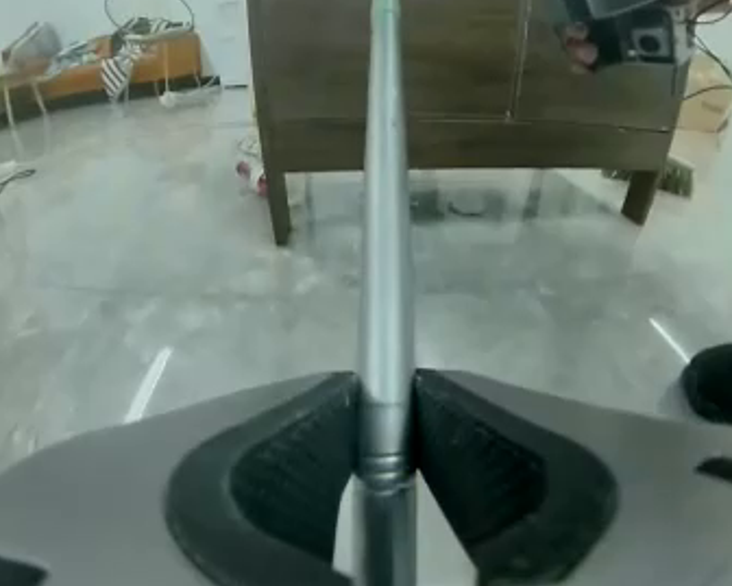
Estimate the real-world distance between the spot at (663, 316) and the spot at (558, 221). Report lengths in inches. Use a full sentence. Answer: Taking depth into account, the spot at (663, 316) and the spot at (558, 221) are 11.5in apart.
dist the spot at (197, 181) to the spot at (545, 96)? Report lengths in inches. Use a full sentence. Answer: The estimated distance from the spot at (545, 96) to the spot at (197, 181) is 32.0in.
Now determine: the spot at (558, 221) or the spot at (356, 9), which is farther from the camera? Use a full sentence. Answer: Of the two, the spot at (558, 221) and the spot at (356, 9), the farther is the spot at (558, 221).
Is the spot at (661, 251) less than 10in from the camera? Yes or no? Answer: No.
